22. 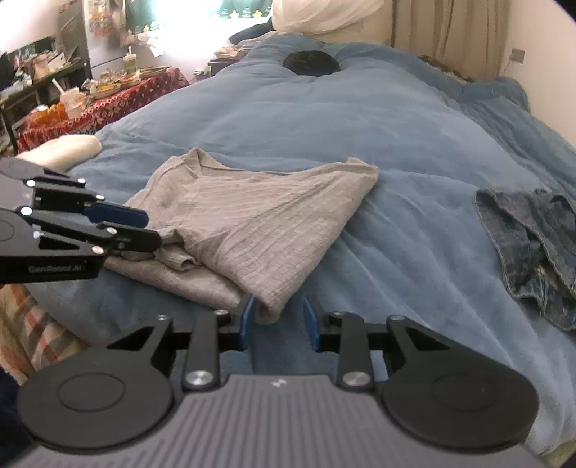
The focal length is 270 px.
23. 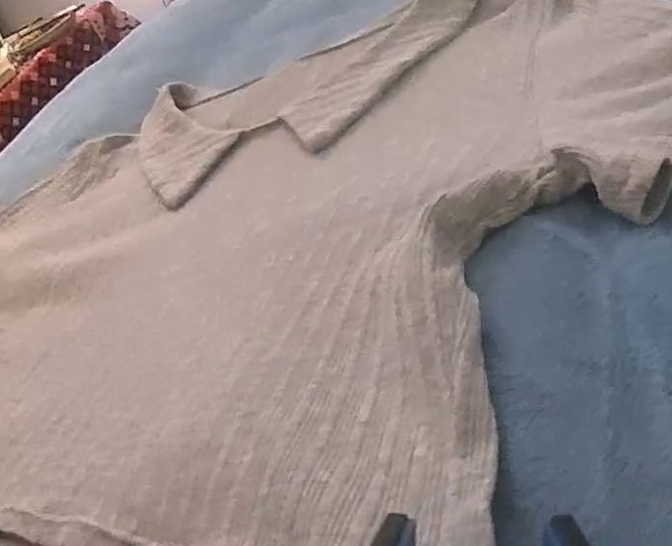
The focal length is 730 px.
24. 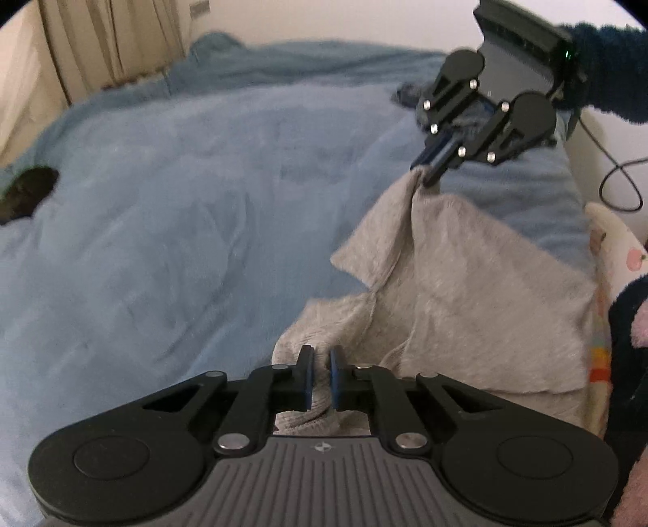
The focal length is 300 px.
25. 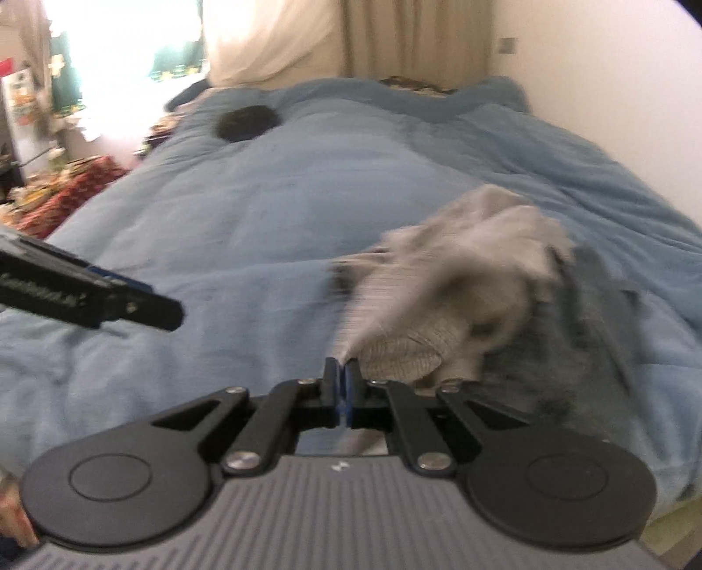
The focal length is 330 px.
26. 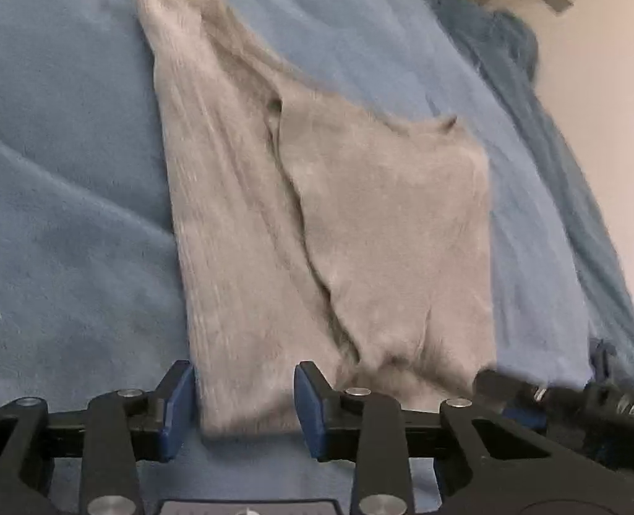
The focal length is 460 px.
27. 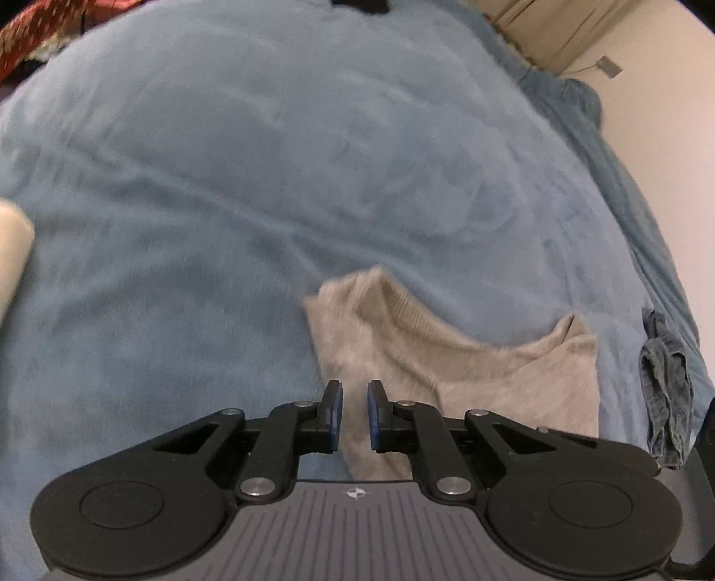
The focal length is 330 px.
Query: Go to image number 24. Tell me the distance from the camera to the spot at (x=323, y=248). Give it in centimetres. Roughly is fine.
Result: 29 centimeters
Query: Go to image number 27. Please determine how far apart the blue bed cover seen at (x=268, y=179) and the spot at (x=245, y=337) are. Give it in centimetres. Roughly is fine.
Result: 12 centimeters
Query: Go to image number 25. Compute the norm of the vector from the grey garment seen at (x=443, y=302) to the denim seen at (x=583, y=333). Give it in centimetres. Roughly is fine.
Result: 14 centimeters
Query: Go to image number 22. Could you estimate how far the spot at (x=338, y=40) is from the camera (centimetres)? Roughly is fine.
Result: 139 centimeters
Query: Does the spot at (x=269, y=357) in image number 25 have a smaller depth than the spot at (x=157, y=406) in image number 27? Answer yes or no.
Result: no
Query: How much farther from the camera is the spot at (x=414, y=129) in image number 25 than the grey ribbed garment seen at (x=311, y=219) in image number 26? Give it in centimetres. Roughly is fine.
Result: 90 centimeters
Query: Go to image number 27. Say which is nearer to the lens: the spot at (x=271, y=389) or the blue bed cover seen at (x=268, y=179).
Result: the spot at (x=271, y=389)
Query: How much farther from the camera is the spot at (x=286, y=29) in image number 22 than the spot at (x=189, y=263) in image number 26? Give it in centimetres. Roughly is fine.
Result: 127 centimeters
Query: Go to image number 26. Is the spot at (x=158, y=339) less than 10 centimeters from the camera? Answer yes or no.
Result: no
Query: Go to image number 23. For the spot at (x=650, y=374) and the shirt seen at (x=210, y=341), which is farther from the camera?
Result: the shirt seen at (x=210, y=341)
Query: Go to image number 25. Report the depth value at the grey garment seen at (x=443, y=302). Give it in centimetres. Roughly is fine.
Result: 20 centimeters
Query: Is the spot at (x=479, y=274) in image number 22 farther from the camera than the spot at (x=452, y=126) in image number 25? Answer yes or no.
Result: no
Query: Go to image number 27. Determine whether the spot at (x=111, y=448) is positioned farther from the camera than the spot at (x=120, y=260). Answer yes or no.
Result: no
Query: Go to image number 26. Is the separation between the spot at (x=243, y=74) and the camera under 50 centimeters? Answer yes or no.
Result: yes
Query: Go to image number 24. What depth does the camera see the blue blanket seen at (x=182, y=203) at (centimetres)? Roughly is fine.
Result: 35 centimeters
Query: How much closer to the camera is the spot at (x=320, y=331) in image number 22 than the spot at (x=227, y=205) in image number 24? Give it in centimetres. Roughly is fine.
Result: 24 centimeters
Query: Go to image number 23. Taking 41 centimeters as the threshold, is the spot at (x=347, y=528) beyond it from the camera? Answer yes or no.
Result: no
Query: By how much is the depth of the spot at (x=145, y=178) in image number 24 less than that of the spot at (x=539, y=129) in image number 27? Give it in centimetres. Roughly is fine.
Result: 8 centimeters
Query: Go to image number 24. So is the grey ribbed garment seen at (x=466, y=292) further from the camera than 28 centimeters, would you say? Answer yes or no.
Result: no
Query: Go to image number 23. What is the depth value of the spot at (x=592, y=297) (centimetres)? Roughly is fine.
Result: 20 centimeters
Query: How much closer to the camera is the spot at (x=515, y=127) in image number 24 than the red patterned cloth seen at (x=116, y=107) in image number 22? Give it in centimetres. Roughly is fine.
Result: 93 centimeters
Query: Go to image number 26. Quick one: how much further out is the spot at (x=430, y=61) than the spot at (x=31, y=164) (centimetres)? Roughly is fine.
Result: 38 centimeters
